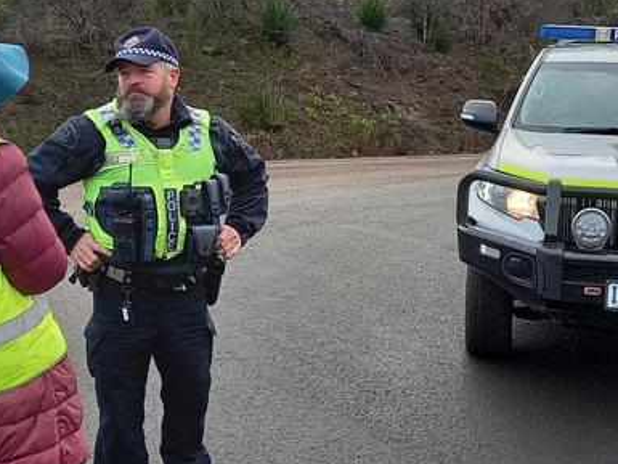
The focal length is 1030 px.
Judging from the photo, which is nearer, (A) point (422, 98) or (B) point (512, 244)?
(B) point (512, 244)

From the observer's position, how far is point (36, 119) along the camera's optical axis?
51.9 ft

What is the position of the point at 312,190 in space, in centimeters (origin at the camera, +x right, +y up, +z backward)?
(4, 51, -1250)

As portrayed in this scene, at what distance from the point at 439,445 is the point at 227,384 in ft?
4.19

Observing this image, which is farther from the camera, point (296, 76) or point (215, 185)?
point (296, 76)

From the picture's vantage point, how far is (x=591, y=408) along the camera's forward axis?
17.2ft

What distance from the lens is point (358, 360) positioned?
5933 mm

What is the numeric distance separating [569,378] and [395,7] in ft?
62.0

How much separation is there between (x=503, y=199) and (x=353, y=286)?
2.52 metres

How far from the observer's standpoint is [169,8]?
793 inches

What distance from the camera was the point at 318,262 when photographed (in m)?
8.51

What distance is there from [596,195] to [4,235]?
128 inches

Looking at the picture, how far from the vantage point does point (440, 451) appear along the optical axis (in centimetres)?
465

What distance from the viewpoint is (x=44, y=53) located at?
17922mm

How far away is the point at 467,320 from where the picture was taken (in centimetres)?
579

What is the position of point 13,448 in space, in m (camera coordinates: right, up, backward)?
(-0.78, -0.57, -2.66)

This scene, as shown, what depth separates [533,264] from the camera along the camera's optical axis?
503 centimetres

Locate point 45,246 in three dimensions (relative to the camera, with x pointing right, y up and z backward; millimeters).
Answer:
(-706, -39, -2720)

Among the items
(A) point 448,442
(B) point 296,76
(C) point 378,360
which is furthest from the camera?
(B) point 296,76

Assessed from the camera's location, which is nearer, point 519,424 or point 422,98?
point 519,424

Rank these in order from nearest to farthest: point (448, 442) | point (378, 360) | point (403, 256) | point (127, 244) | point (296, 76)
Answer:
1. point (127, 244)
2. point (448, 442)
3. point (378, 360)
4. point (403, 256)
5. point (296, 76)

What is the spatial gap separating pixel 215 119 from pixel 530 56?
66.3 ft

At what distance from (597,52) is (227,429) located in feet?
12.7
